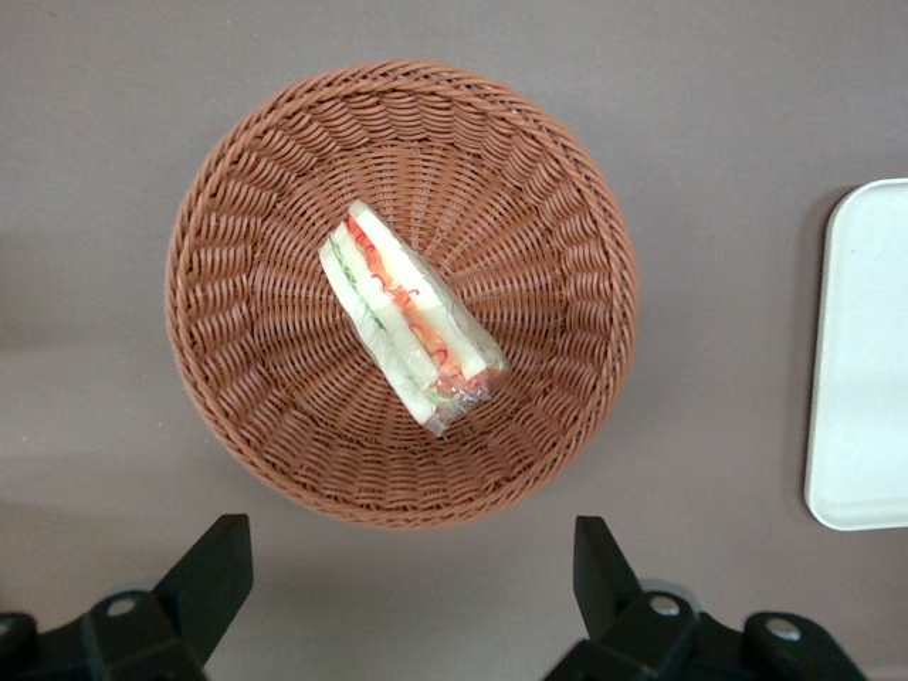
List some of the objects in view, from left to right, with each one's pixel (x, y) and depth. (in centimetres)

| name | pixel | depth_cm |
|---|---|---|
| wrapped sandwich | [433, 353] | 28.0 |
| brown wicker basket | [515, 214] | 36.7 |
| white plastic tray | [857, 474] | 42.9 |

